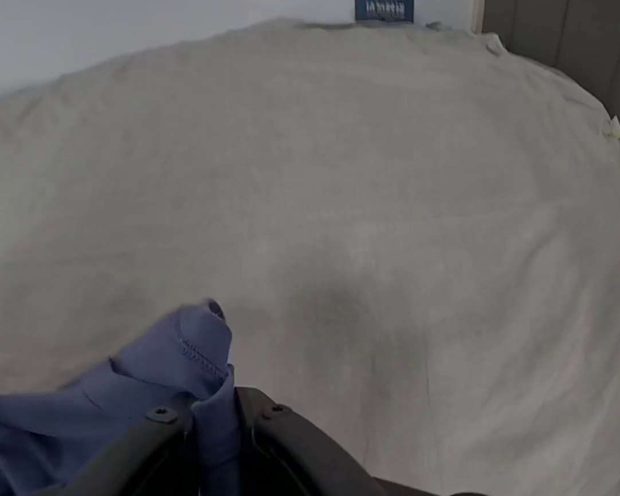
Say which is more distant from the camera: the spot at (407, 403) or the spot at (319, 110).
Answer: spot at (319, 110)
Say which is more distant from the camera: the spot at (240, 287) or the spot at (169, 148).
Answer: spot at (169, 148)
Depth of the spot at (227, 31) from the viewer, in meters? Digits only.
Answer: 0.751
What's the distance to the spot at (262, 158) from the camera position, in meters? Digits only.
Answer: 0.319
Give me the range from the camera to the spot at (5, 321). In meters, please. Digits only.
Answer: 0.189
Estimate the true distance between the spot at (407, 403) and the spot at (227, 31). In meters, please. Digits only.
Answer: 0.929
